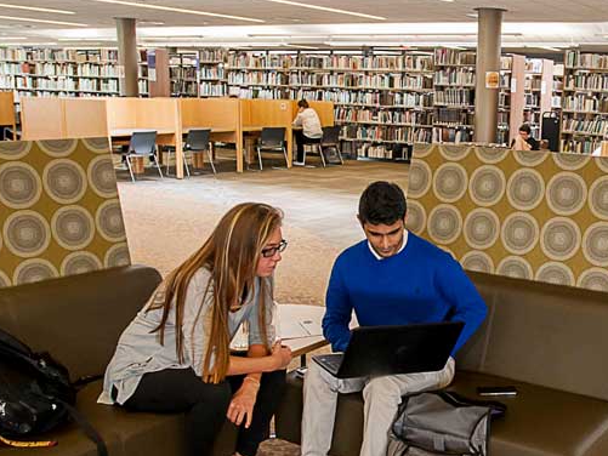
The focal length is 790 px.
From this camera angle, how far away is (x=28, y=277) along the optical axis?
3.09m

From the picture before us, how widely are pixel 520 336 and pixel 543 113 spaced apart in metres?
15.2

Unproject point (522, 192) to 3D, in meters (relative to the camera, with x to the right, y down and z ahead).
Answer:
(0.87, -0.15, 3.06)

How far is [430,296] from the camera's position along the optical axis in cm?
269

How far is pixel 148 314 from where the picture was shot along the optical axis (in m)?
2.69

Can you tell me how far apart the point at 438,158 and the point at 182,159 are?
974cm

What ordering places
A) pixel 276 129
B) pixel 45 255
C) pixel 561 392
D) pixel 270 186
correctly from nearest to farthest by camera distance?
pixel 561 392
pixel 45 255
pixel 270 186
pixel 276 129

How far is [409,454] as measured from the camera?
2.39 metres

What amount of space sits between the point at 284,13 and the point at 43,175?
10689 mm

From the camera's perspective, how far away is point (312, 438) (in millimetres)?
2752

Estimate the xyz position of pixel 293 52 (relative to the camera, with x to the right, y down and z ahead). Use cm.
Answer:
(-15, -399, 1874)

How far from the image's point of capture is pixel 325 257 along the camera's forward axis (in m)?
6.76

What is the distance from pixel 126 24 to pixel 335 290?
13.9 meters

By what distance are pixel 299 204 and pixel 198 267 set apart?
7.32 metres

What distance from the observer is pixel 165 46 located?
70.3ft

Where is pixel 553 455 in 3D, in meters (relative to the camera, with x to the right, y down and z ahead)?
(0.73, 0.67, 2.23)

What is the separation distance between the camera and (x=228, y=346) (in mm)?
2590

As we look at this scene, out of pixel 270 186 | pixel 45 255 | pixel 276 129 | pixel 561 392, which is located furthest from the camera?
pixel 276 129

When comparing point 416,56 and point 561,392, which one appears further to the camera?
point 416,56

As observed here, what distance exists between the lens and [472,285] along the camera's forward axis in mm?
2725

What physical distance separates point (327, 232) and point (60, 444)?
561cm

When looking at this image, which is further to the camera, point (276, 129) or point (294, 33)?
point (294, 33)

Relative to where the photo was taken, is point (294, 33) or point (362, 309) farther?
point (294, 33)
